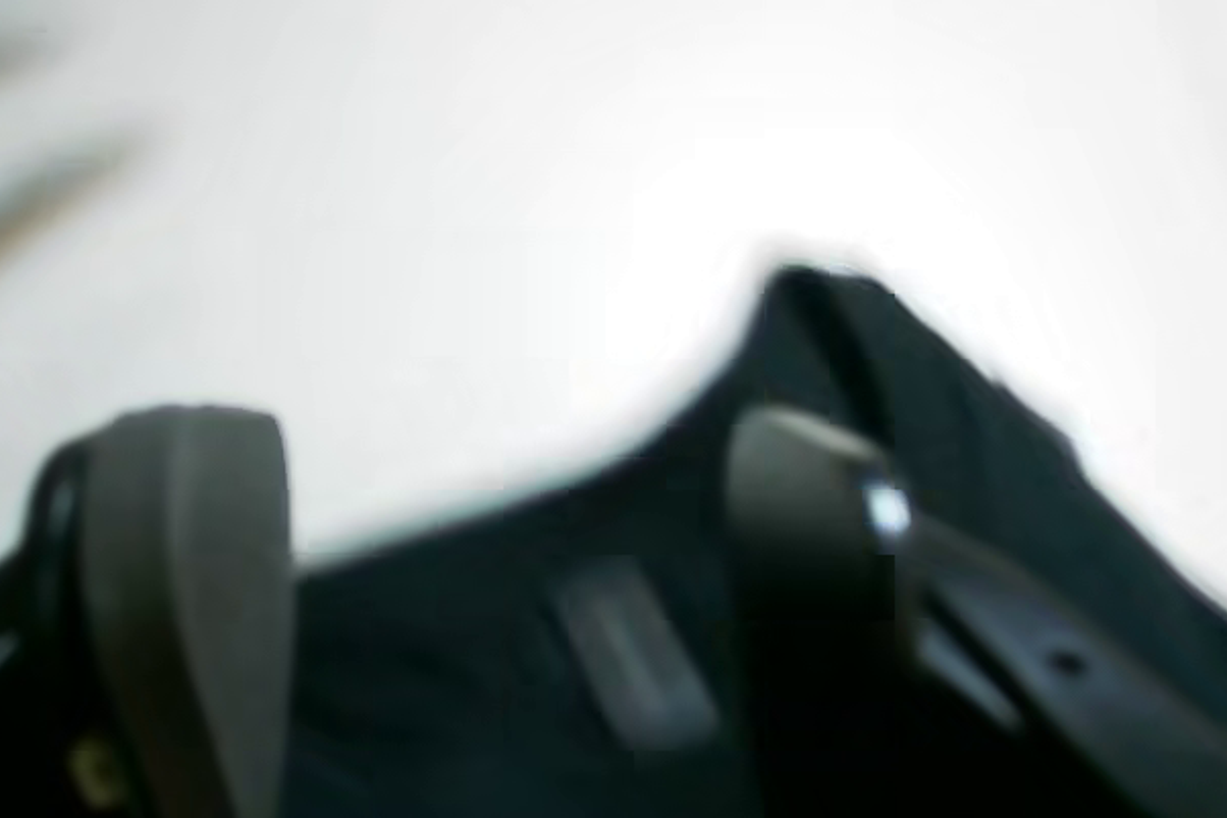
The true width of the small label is 2.2 centimeters.
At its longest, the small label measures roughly 4.6 centimeters.
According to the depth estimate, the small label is 24.3 centimeters from the camera.
